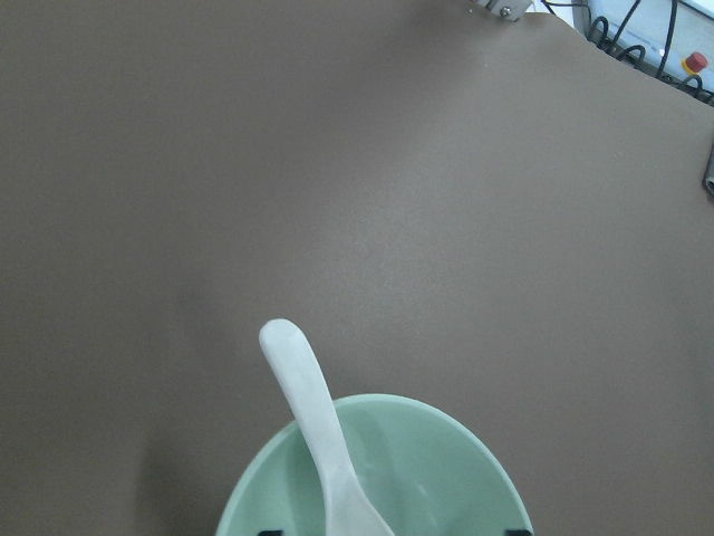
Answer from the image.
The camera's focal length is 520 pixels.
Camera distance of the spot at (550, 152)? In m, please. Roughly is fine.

0.43

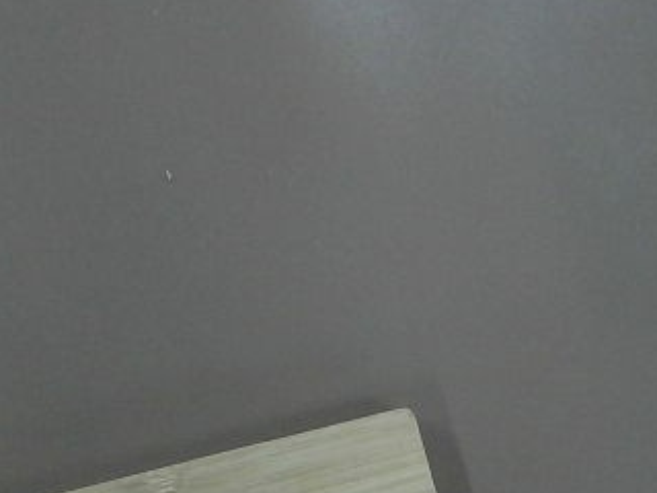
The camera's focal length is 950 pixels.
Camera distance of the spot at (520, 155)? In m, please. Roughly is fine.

0.36

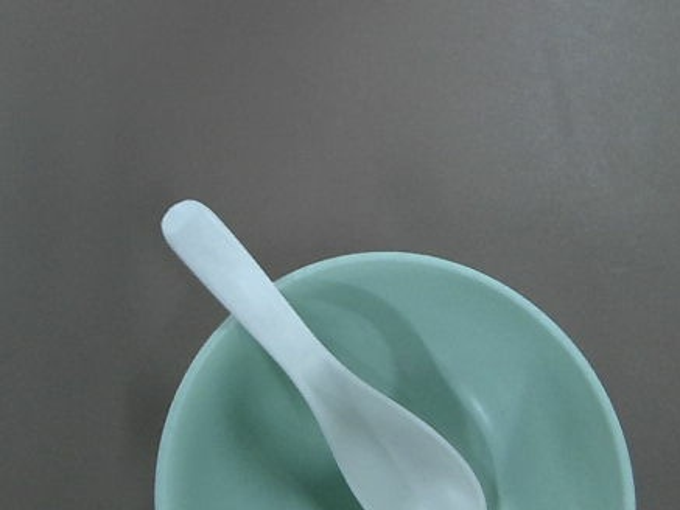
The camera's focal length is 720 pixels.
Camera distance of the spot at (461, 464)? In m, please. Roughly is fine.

0.25

